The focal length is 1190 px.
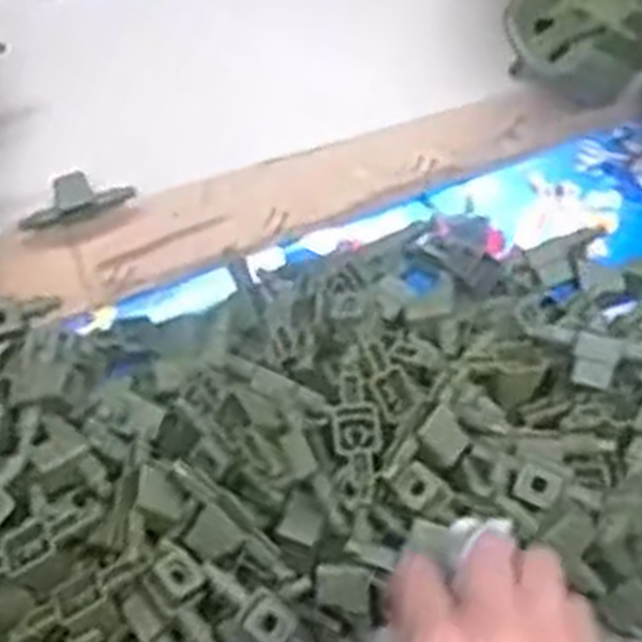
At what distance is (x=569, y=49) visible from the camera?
676 mm

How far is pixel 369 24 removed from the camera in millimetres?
943

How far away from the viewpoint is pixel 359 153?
0.710m

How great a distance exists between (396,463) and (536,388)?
0.307ft

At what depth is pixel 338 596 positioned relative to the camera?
543mm

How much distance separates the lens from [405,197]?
0.707 metres

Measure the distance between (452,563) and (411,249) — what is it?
0.836ft

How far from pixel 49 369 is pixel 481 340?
0.218m

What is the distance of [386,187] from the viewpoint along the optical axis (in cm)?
70.8

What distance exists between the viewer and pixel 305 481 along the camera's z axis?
1.781 ft

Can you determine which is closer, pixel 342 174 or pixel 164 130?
pixel 342 174

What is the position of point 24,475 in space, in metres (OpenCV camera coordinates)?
(-0.140, 0.072, 0.556)

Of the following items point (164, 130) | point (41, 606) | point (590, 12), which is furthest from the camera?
point (164, 130)

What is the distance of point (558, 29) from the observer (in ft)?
2.270

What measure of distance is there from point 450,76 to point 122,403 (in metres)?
0.517

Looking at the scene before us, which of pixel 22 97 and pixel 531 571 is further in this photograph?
pixel 22 97

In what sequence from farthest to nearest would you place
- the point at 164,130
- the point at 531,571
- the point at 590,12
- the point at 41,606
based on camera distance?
the point at 164,130, the point at 590,12, the point at 41,606, the point at 531,571

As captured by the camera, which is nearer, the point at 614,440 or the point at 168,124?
the point at 614,440

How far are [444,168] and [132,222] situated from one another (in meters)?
0.190

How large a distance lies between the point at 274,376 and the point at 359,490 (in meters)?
0.070

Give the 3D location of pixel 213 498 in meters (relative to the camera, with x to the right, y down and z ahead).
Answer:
(-0.048, 0.079, 0.533)

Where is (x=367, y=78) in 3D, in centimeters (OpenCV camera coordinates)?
(3.8, -19.7, 95.8)

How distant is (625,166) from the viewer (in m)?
0.725
